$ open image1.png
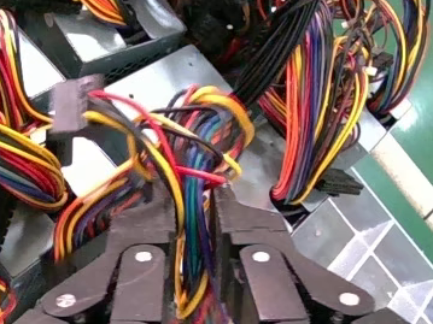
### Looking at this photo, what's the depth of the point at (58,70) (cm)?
28.8 centimetres.

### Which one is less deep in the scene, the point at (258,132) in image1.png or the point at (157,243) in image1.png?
The point at (157,243) in image1.png.

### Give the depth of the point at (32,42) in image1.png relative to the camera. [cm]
29.4 centimetres.

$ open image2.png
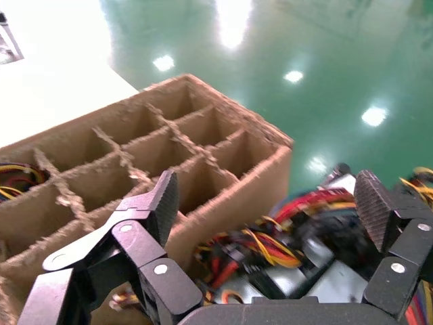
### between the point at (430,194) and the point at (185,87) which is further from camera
The point at (185,87).

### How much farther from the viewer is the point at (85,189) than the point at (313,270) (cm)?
12.2 centimetres.

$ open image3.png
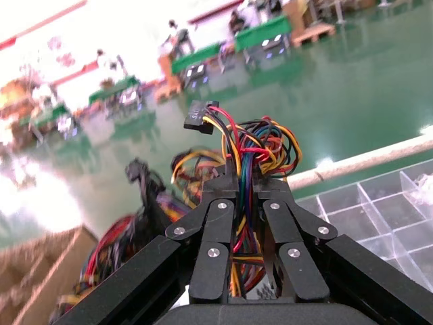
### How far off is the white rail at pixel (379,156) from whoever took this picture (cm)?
49.5 centimetres.

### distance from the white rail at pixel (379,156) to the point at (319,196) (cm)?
12.2 centimetres.

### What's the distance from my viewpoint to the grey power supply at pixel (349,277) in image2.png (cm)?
33.1 centimetres.

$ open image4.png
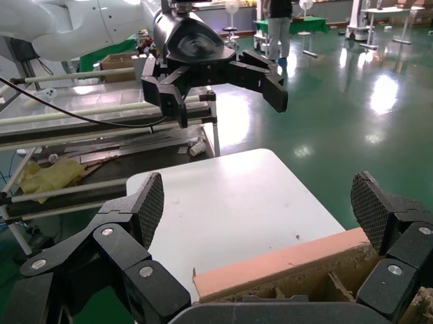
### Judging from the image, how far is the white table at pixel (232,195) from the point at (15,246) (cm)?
181.9 centimetres.

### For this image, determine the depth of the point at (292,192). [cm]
101.5 centimetres.

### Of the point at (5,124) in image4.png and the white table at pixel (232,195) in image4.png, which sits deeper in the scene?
The point at (5,124) in image4.png.

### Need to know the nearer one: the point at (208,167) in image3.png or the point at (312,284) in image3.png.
The point at (312,284) in image3.png.

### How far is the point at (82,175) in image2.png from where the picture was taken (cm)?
44.0 centimetres.

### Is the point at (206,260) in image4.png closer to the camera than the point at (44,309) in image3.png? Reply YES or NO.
NO.

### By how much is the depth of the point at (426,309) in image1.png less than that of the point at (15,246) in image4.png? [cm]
153.4 centimetres.

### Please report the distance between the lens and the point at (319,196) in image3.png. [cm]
50.5 centimetres.

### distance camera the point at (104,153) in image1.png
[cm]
27.8 centimetres.

